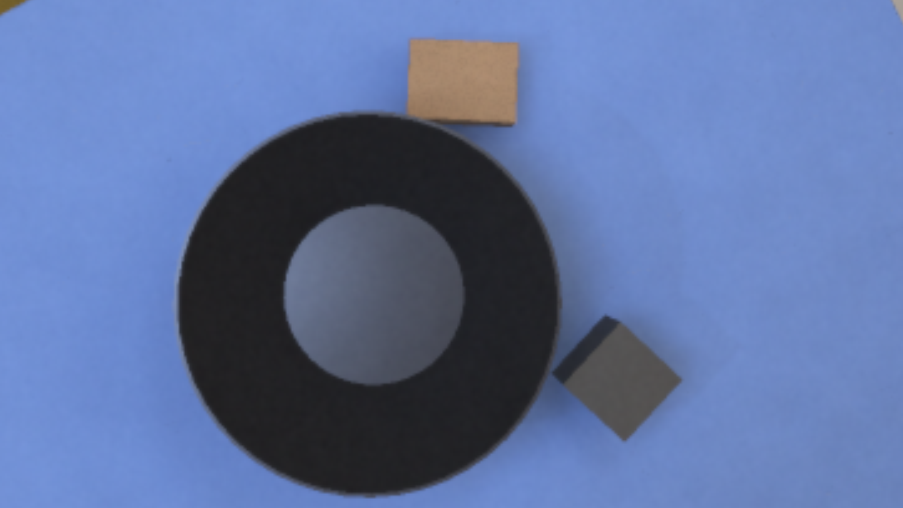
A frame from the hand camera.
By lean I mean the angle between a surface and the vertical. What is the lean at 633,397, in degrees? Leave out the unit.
90
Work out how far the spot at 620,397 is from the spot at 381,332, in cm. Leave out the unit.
13.9
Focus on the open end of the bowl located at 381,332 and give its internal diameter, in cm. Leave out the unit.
18.7
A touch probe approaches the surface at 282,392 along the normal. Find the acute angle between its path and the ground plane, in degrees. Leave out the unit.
30
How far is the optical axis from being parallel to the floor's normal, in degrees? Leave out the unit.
3
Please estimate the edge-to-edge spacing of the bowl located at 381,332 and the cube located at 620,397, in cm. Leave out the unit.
3.0
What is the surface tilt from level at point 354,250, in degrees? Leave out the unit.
0
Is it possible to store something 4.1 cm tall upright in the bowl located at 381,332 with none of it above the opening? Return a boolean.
true
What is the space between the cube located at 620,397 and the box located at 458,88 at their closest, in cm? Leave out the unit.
12.1
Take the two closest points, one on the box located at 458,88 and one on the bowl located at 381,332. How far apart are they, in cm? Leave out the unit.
3.1
